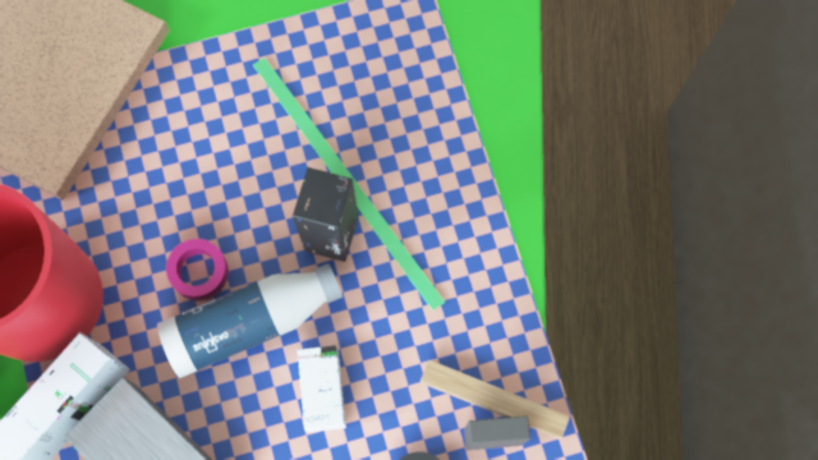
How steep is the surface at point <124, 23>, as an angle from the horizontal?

about 0°

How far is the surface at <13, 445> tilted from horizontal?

about 0°

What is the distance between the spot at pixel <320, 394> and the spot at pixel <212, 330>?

about 9.9 centimeters

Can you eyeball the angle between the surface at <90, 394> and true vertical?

about 0°

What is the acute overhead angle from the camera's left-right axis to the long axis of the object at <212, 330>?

about 24°

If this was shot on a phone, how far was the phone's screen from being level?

about 15°

